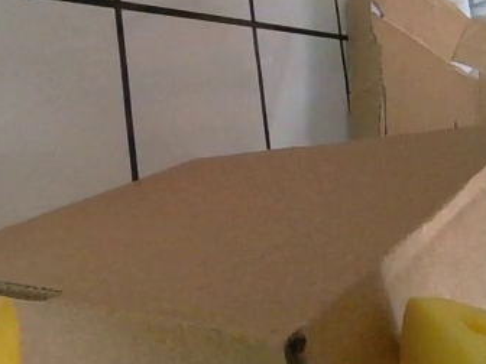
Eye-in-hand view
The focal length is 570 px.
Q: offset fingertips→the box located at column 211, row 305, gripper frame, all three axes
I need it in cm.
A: right: 0.1, then up: 0.4, then back: 0.0
